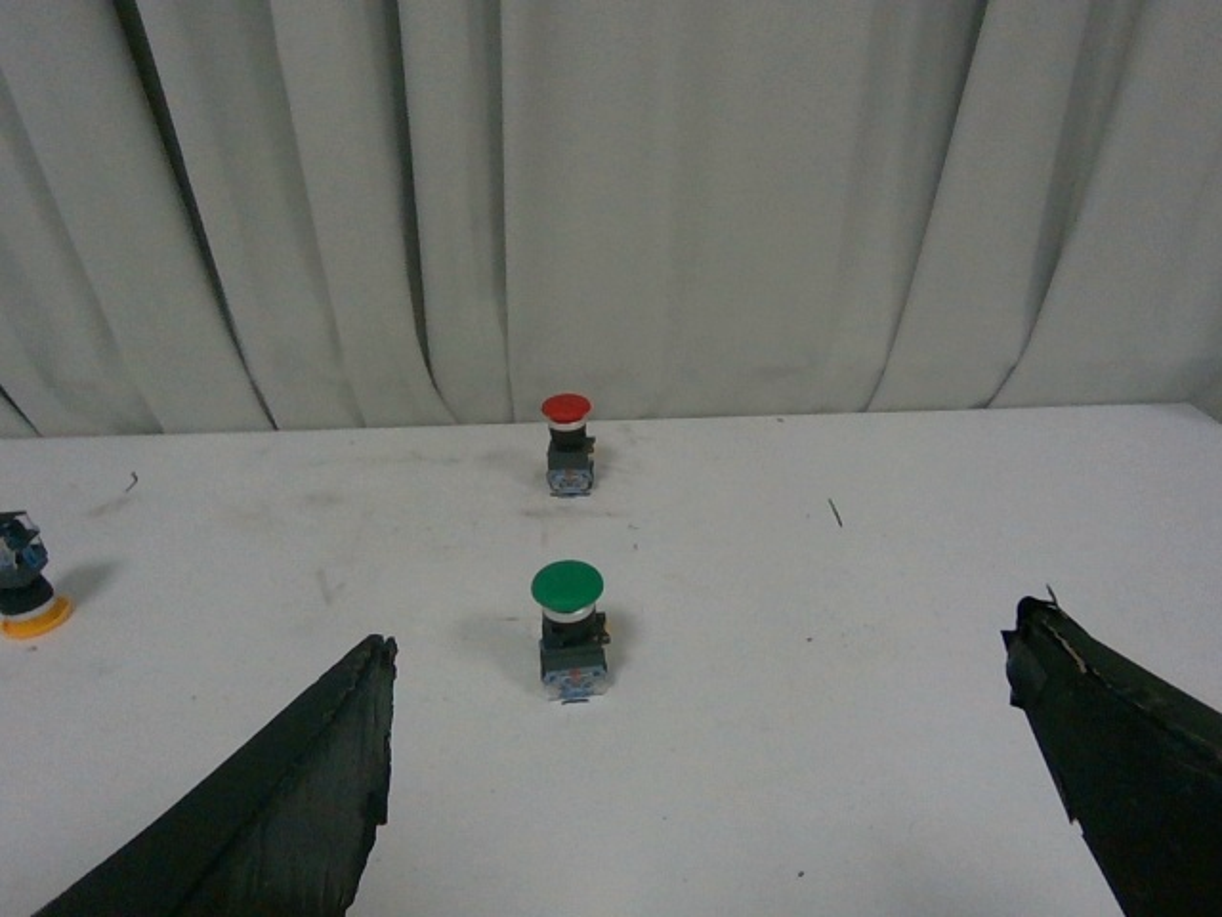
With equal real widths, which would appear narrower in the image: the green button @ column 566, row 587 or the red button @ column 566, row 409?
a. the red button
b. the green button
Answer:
a
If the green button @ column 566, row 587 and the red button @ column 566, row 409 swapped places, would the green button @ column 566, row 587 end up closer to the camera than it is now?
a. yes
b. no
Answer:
b
